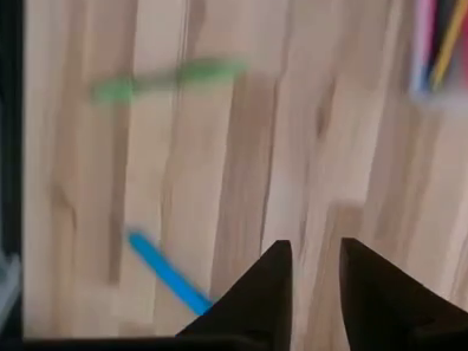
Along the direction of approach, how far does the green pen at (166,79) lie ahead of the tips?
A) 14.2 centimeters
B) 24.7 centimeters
B

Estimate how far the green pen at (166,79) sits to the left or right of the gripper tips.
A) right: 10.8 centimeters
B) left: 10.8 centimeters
B

